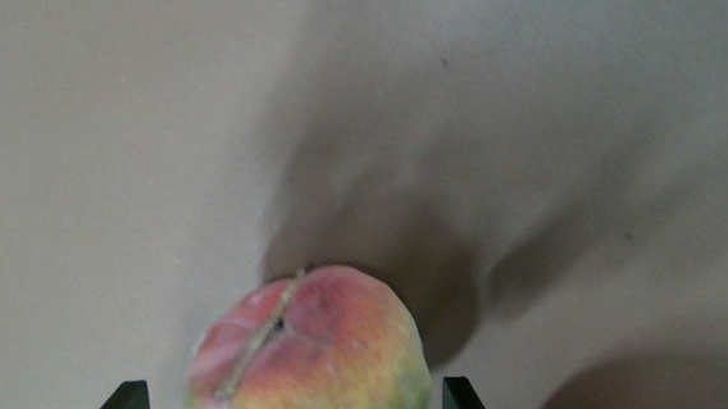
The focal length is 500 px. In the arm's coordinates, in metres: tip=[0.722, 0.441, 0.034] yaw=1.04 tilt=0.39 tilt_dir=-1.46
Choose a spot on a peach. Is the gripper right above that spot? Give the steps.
Peach: pixel (310, 383)
Spot straight below the gripper: (297, 387)
Error right in the picture ~ 0.016 m
Error up in the picture ~ 0.028 m
Picture right, in the arm's axes = (cos(yaw), sin(yaw)) = (cos(1.04), sin(1.04)) = (0.506, 0.862)
Picture up, in the arm's axes = (-sin(yaw), cos(yaw)) = (-0.862, 0.506)
Move = error right * picture right + error up * picture up = 0.016 * (0.506, 0.862) + 0.028 * (-0.862, 0.506) = (-0.016, 0.028) m
Target = tip + move = (0.722, 0.441) + (-0.016, 0.028) = (0.706, 0.469) m
Length of the move = sqrt((-0.016)**2 + 0.028**2) = 0.032 m
Lined up (within 0.02 m)? 0.032 >= 0.02, so no
